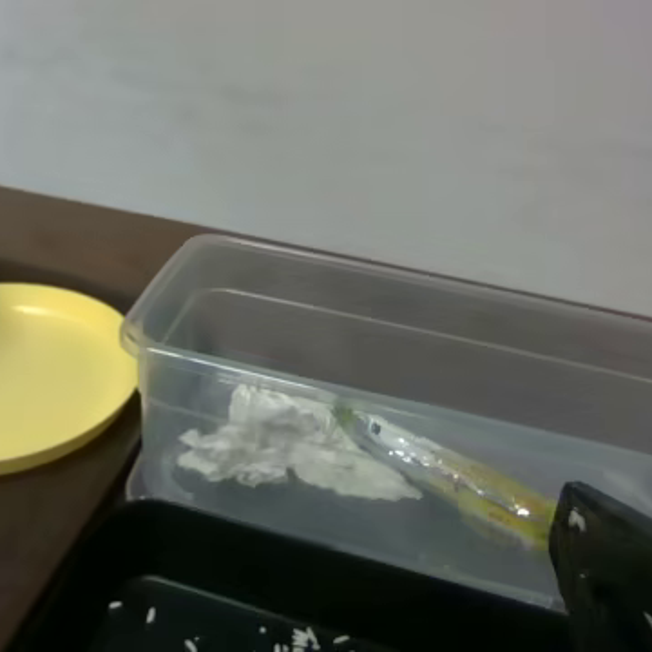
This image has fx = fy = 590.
the black tray at (241, 585) ahead of fingertips along the tool axis (mm) = 114
the black tray at (241, 585) height off gripper centerline, wrist view (mm; positive means up) = -140
the black tray at (241, 585) left-right offset from the jaws (mm; positive means left) = 4
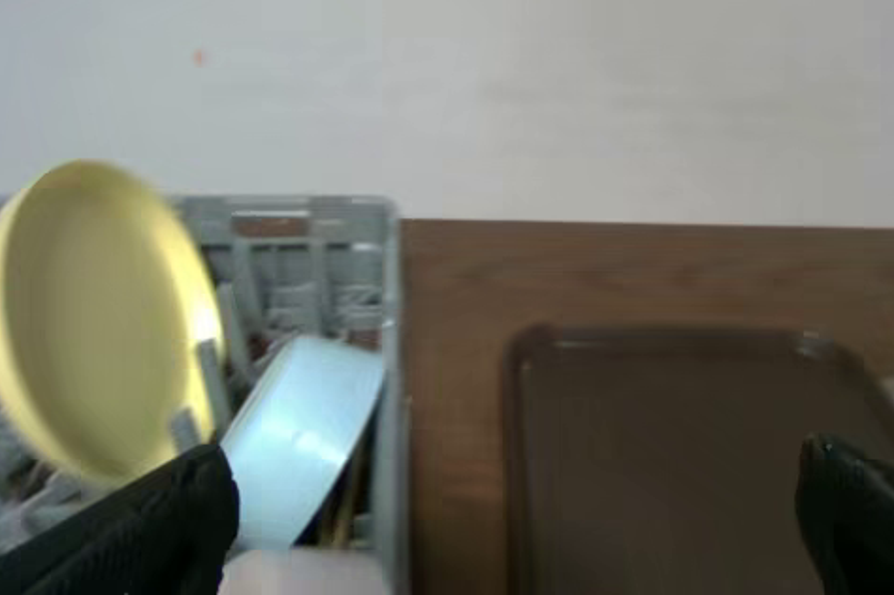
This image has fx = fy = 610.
the yellow plate at (95, 305) ahead of fingertips along the tool axis (mm) = 225
the yellow plate at (95, 305) left-right offset from the jaws (mm; positive means left) = 234
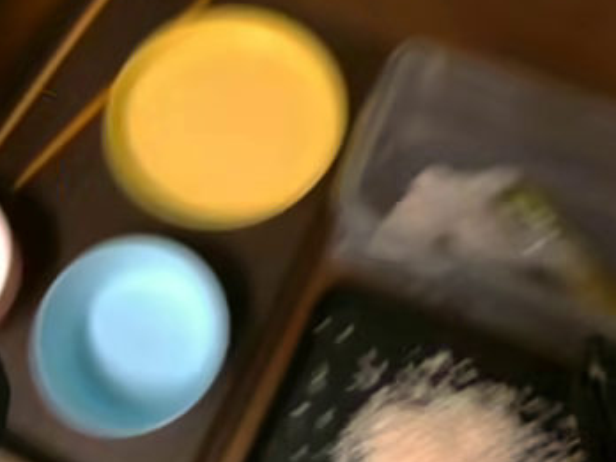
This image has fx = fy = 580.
the yellow plate at (225, 110) ahead of fingertips along the tool axis (mm) = 378
the light-blue bowl at (131, 319) left-right offset from the jaws (mm; positive means left) = 104
